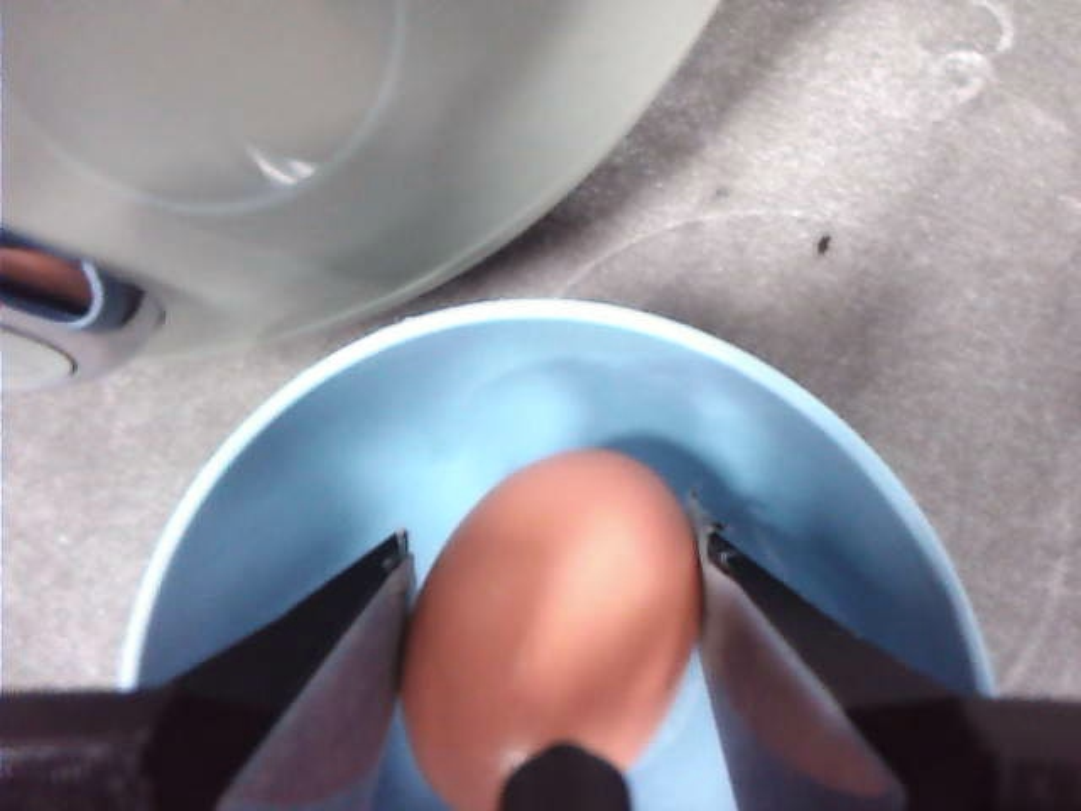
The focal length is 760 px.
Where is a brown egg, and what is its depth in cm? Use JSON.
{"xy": [553, 632], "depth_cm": 10.3}
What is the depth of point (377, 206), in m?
0.117
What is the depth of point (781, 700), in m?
0.093
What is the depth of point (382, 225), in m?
0.120
